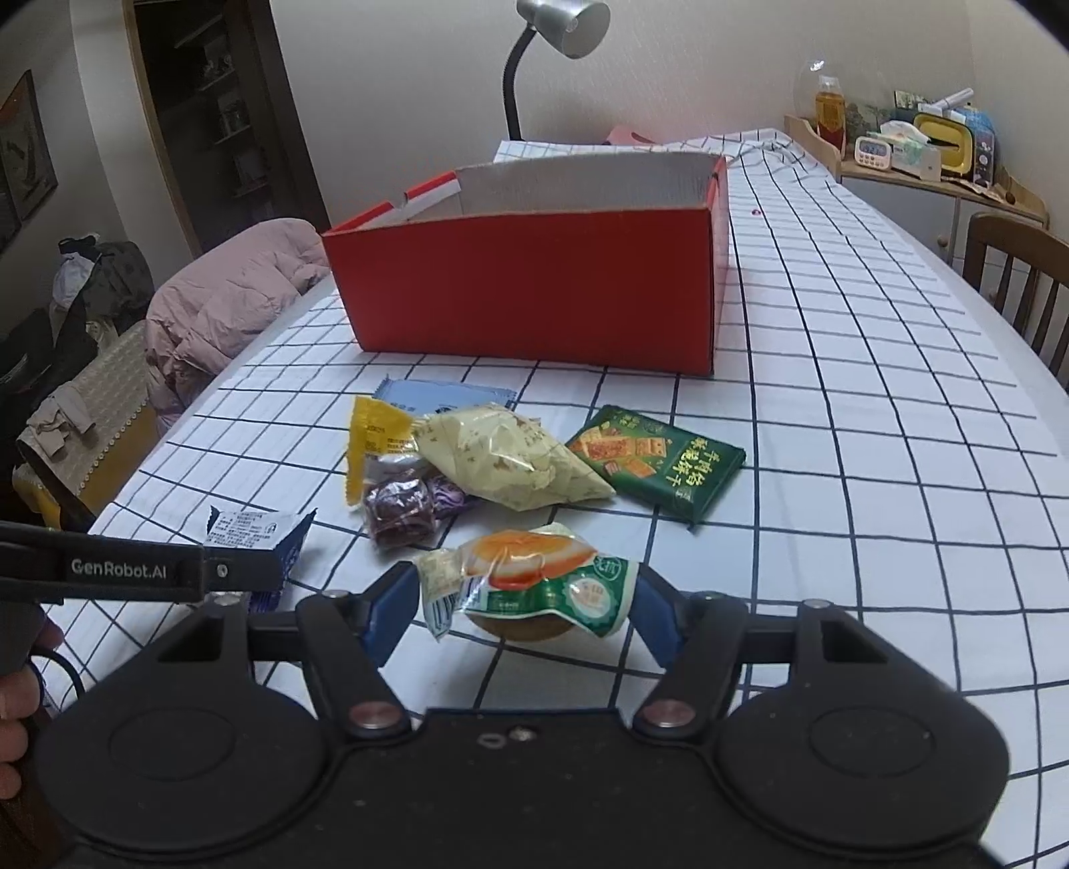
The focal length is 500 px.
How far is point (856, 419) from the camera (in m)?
0.242
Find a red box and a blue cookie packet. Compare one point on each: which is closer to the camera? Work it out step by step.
Red box: pixel (584, 257), depth ≈ 26.6 cm
Blue cookie packet: pixel (417, 396), depth ≈ 29.4 cm
Compare the depths: 26.6 < 29.4
Closer to the camera: red box
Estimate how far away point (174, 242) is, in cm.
164.0
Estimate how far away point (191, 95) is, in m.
2.086
